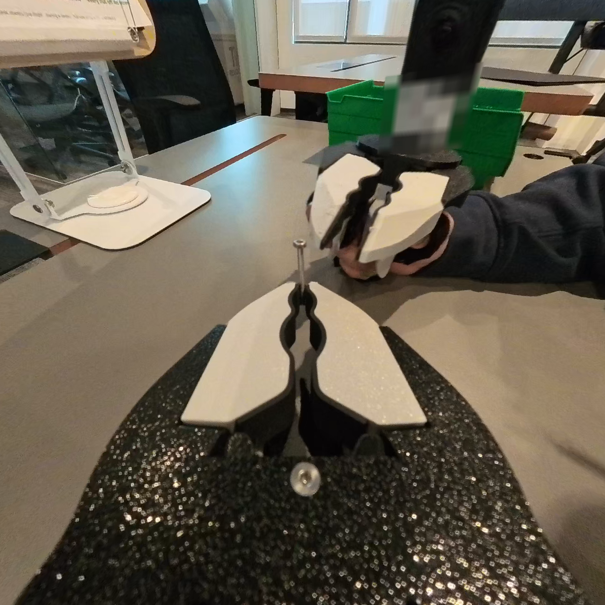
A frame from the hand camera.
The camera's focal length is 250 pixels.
I need to know: is the white stand near (114, 209) nearer the camera than the point at (51, 288) is?
A: No
B: Yes
A
how far away is the thin silver screw near (300, 263) from the grey table near (131, 311)
A: 31.6 centimeters
B: 17.2 centimeters
B
how far away is the grey table near (131, 311) from the camera in this shot
A: 12.7 centimeters
B: 22.3 centimeters
B
